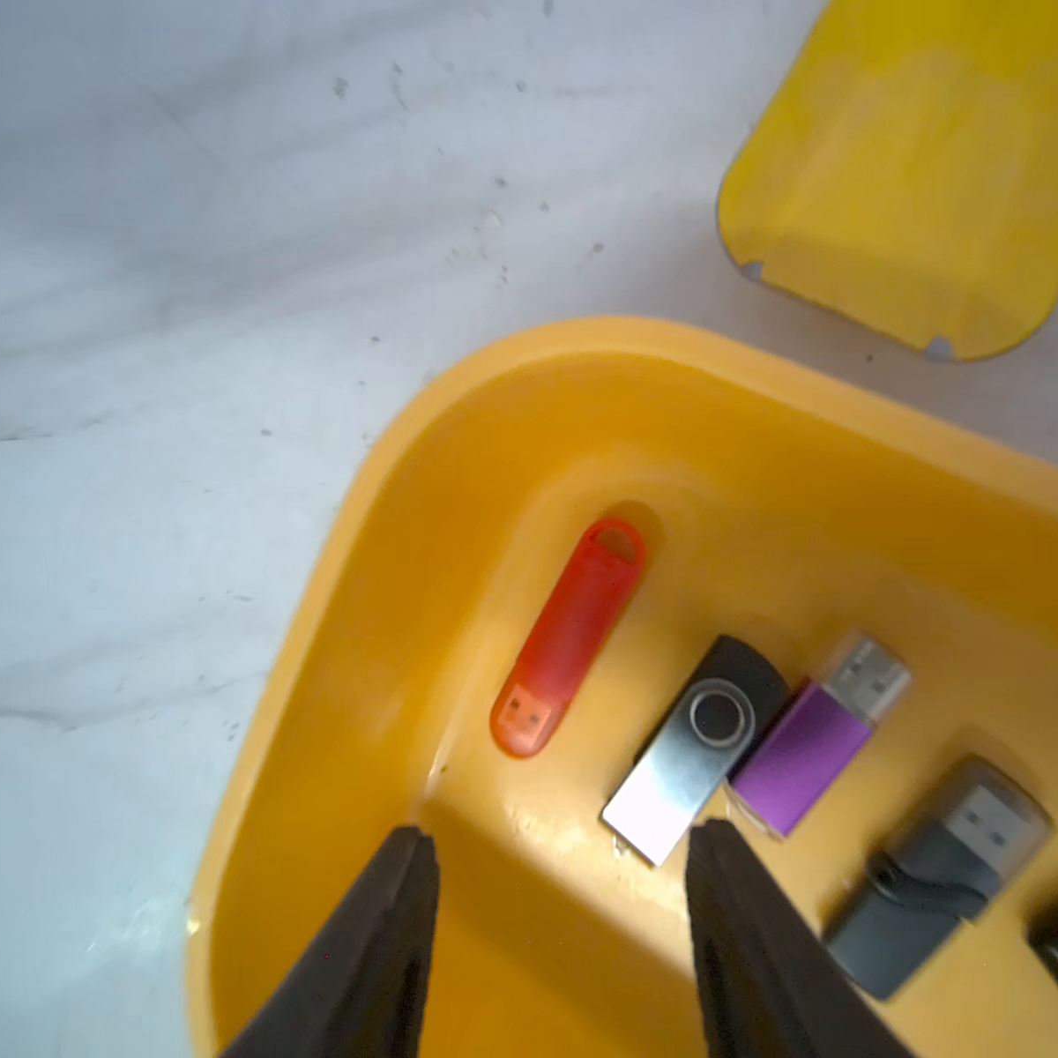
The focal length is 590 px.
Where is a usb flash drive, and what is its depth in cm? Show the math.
Position in the image: (838, 711)
Endpoints: (754, 812), (888, 650)
Size in pixels = sqrt((888 - 754)^2 + (812 - 650)^2) = 210 px
True size ≈ 4.6 cm
Depth = focal length * true size / size in pixels = 590 * 4.6 / 210 = 12.9 cm
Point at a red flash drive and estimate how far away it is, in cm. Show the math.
Position in the image: (603, 570)
Endpoints: (506, 751), (628, 526)
Size in pixels = sqrt((628 - 506)^2 + (751 - 526)^2) = 256 px
True size ≈ 6.3 cm
Depth = focal length * true size / size in pixels = 590 * 6.3 / 256 = 14.5 cm
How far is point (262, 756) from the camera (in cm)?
12.0
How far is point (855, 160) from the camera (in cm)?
14.1
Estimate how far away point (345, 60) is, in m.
0.19
